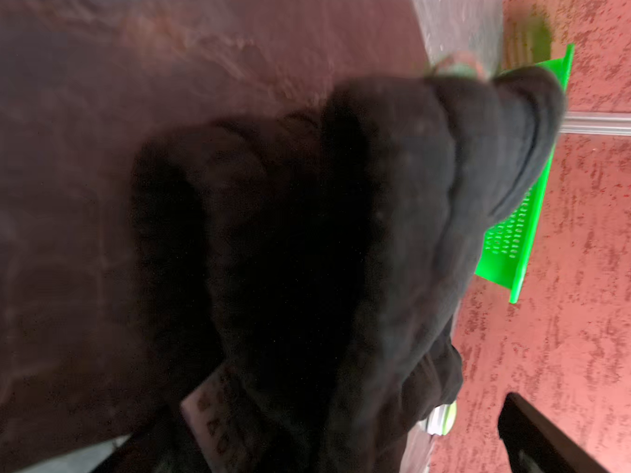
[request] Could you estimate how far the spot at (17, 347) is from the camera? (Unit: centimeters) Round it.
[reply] 7
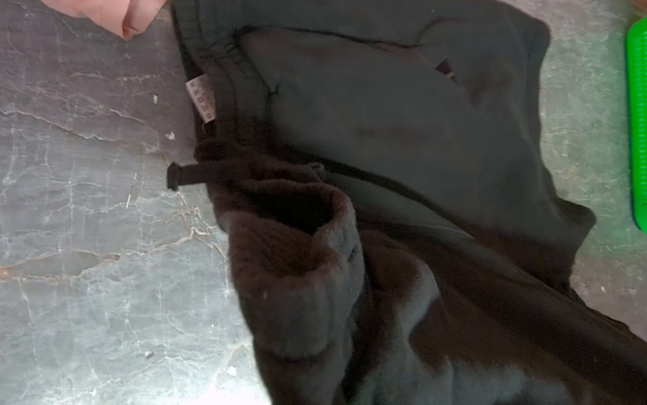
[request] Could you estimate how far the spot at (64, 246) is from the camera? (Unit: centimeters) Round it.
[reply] 24
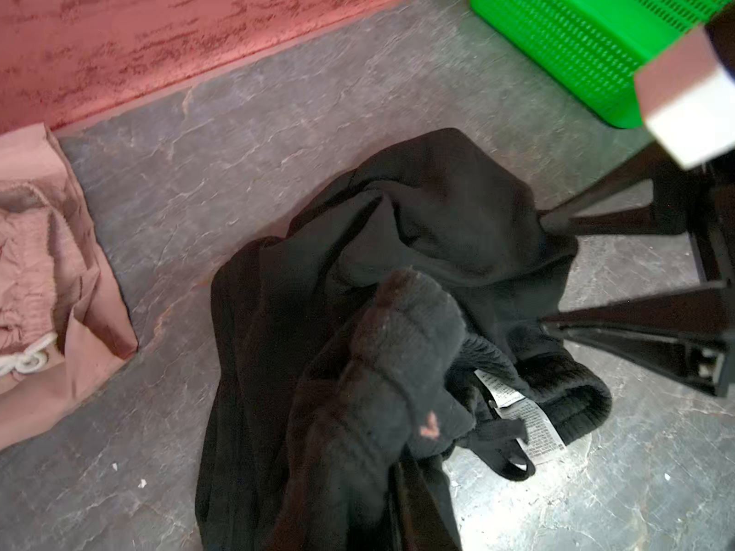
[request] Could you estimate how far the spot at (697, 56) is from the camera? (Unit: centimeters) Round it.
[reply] 10
